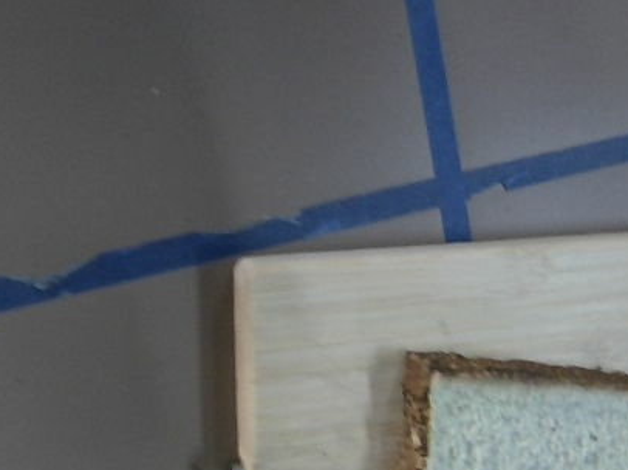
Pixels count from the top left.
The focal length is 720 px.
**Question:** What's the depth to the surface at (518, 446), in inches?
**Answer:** 8.6 in from the camera.

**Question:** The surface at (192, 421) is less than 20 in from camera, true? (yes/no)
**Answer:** Yes

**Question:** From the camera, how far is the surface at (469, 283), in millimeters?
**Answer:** It's roughly 226 mm from the lens.

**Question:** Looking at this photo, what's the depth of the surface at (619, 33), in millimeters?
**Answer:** The depth is 244 mm.

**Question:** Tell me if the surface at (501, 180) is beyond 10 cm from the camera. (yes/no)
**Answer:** Yes

